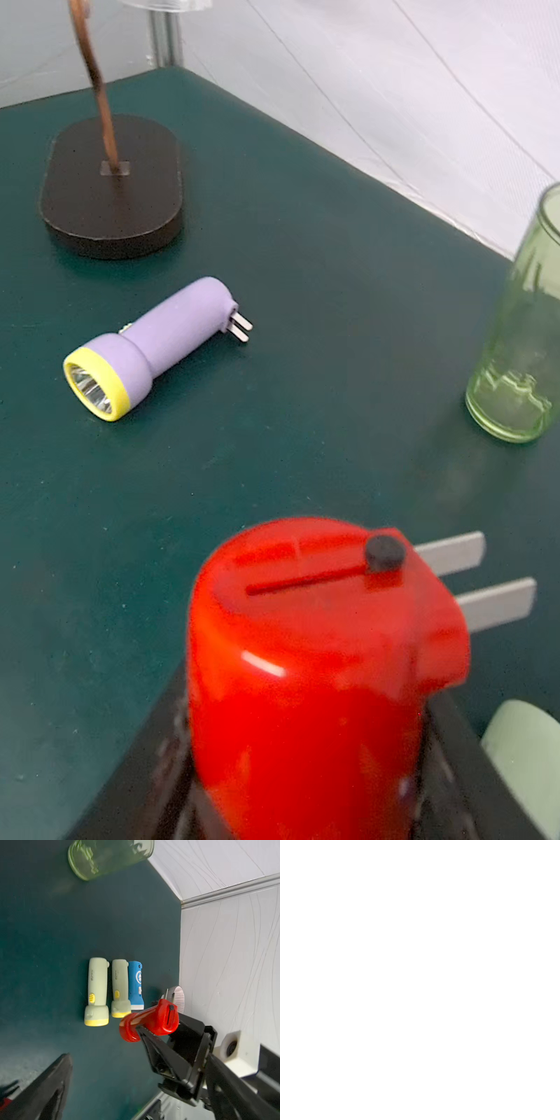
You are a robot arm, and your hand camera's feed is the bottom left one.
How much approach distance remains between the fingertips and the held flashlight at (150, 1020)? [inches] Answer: 3.6 inches
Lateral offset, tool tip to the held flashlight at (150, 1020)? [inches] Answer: 0.5 inches right
